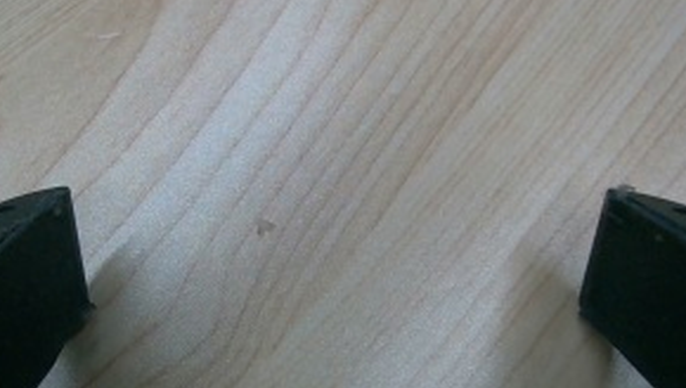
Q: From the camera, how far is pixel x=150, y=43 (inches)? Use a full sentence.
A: The range from the camera to pixel x=150, y=43 is 5 in.
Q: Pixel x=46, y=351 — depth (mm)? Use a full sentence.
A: Looking through the camera, pixel x=46, y=351 is about 69 mm away.
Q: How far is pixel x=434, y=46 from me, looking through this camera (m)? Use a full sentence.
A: Looking through the camera, pixel x=434, y=46 is about 0.13 m away.
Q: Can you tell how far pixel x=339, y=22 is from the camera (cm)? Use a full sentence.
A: The camera sees pixel x=339, y=22 at a depth of 13 cm.
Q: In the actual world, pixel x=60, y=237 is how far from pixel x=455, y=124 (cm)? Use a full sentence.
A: The distance separating pixel x=60, y=237 and pixel x=455, y=124 is roughly 8 cm.
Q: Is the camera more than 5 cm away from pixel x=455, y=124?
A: Yes.
